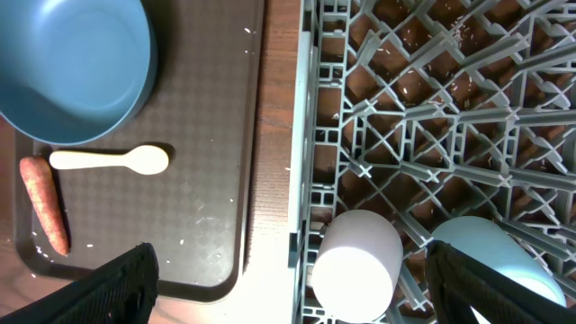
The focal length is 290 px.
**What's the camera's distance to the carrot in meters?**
Approximately 0.342 meters.

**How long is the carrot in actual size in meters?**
Approximately 0.127 meters.

